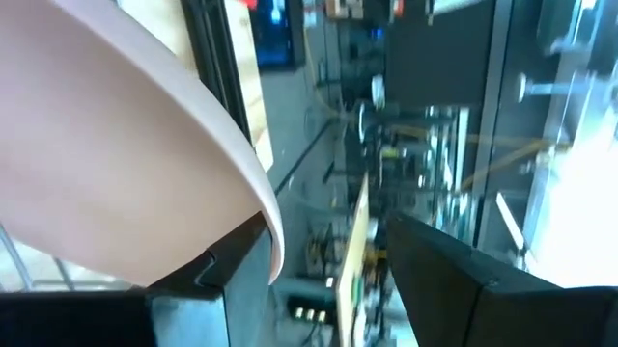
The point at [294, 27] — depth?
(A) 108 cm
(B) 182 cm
(B) 182 cm

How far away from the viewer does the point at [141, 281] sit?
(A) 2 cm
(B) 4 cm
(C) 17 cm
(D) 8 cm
(C) 17 cm

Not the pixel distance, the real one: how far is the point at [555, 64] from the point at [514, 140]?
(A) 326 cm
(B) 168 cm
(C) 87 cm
(C) 87 cm

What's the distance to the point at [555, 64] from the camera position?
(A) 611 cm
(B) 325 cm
(B) 325 cm

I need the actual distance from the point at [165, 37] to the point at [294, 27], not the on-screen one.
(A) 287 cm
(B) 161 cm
(B) 161 cm

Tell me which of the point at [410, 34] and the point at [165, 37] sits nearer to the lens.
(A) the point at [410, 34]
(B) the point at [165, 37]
(B) the point at [165, 37]

